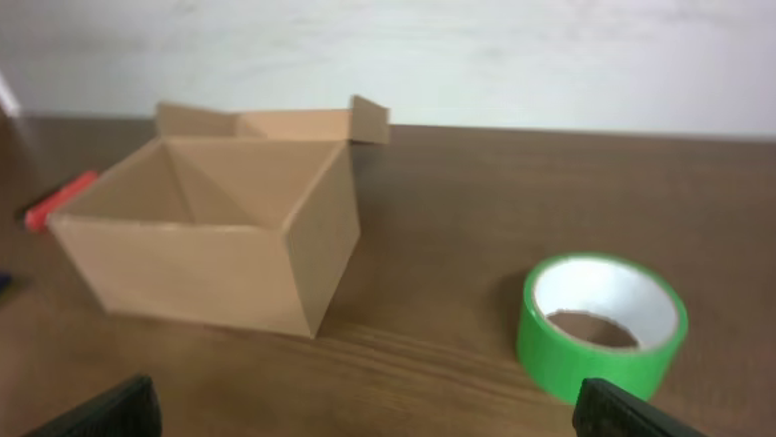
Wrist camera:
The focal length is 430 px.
(1) what's the side-to-side gap from the fingers to the box @ column 206, row 235
Solution: Left 108 mm
(2) What distance along the pointing axis separates the jaws from the box @ column 206, row 235?
Solution: 184 mm
